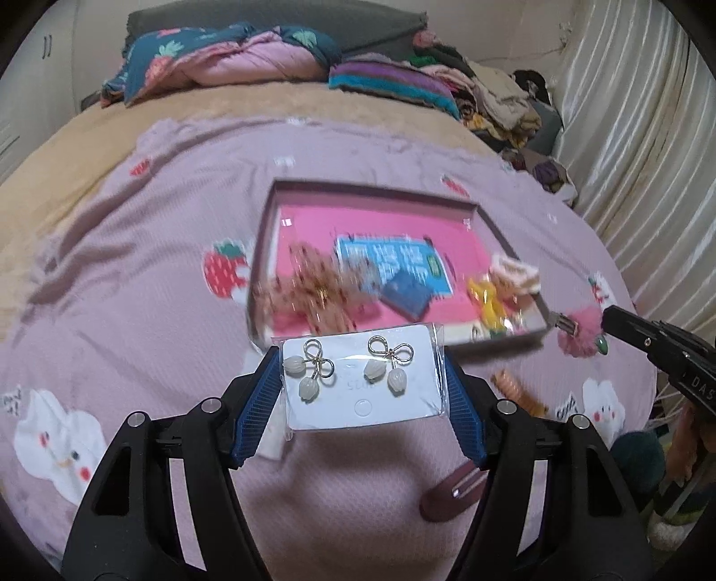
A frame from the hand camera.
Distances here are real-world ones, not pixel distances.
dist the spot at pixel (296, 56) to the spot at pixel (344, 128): 74.8 centimetres.
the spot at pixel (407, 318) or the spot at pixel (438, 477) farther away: The spot at pixel (407, 318).
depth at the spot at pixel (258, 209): 32.0 centimetres.
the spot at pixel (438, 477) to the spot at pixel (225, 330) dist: 21.3 centimetres.
